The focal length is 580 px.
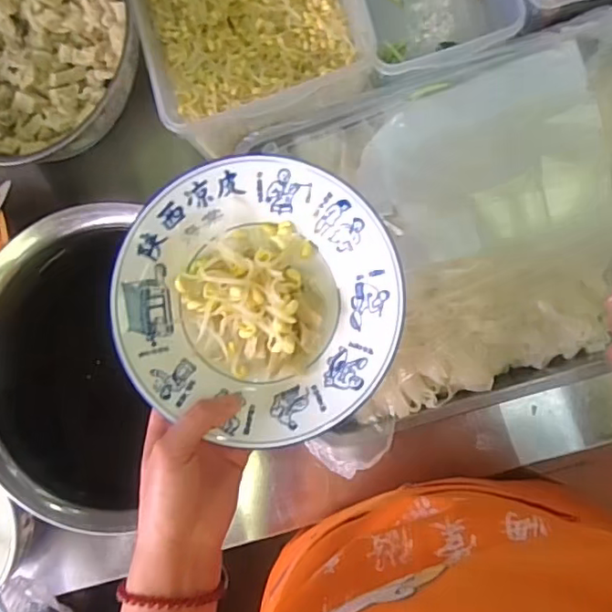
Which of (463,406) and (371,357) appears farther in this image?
(463,406)

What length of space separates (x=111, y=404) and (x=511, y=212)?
421 millimetres

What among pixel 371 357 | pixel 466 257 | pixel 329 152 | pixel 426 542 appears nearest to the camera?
pixel 426 542

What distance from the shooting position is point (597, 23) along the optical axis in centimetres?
56.7

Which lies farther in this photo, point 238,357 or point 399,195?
point 399,195

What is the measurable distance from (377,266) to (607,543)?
21.7 centimetres

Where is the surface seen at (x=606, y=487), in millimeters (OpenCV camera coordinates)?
(700, 426, 1365)

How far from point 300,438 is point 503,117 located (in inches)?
14.39

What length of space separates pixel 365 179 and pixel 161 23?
10.97 inches

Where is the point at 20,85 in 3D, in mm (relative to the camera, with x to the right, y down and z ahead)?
(-299, -230, 608)

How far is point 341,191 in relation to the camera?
409 millimetres

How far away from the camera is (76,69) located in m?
0.63

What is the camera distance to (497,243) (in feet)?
1.75

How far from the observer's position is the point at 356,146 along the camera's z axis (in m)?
0.60

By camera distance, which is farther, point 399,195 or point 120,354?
point 399,195

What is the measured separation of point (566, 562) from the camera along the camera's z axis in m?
0.26

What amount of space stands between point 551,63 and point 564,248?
0.17m

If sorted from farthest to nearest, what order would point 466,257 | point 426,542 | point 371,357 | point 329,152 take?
point 329,152, point 466,257, point 371,357, point 426,542

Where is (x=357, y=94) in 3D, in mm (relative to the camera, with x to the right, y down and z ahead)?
(53, -218, 610)

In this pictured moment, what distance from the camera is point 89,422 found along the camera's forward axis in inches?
21.95

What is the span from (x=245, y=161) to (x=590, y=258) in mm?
364

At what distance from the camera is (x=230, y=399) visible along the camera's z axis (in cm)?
40.6

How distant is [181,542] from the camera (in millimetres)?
376
